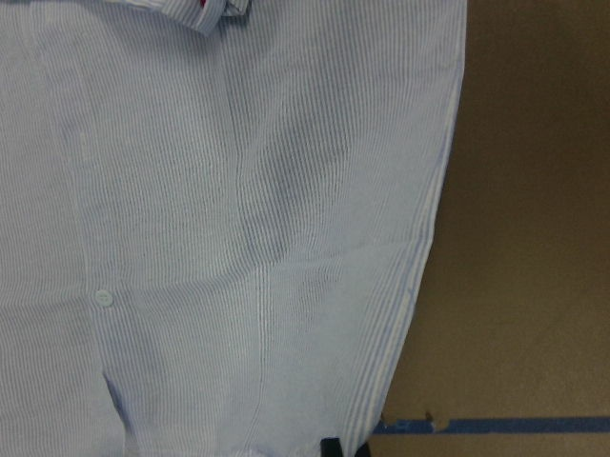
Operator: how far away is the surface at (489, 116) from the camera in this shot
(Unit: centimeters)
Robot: The camera sees the surface at (489, 116) at a depth of 23.9 cm.
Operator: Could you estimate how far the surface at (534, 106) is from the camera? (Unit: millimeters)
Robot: Seen from the camera, the surface at (534, 106) lies at a depth of 233 mm.
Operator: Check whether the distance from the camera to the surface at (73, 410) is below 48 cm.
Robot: Yep.
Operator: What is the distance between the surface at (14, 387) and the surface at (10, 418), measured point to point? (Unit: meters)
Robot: Going straight from the surface at (14, 387) to the surface at (10, 418) covers 0.024 m.
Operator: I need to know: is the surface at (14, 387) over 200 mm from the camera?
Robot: Yep.
